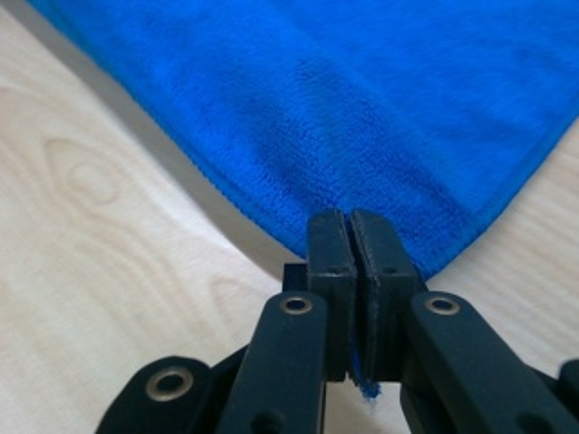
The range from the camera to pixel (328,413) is 115 mm.
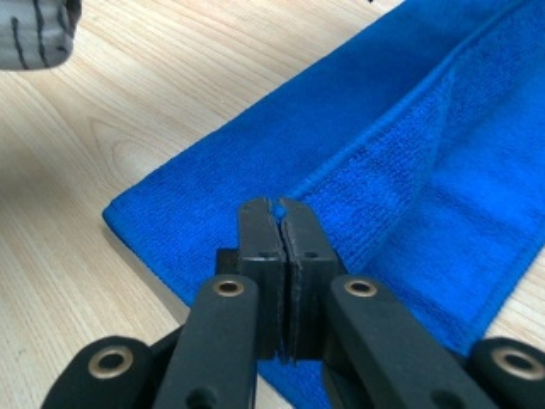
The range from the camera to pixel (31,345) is 139 mm.
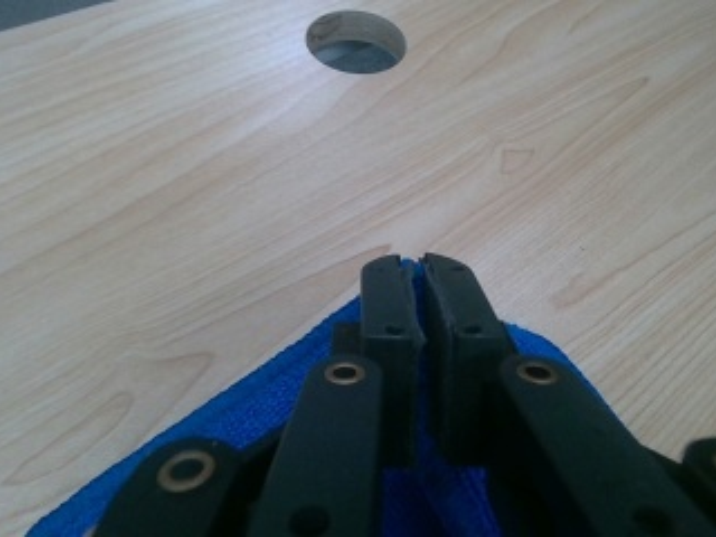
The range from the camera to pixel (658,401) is 158 mm.
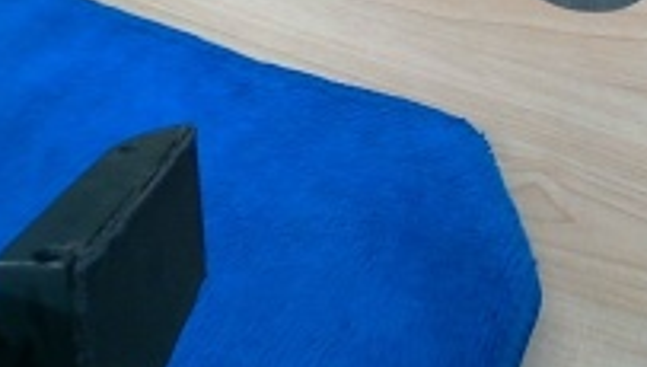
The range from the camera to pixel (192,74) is 209 mm.
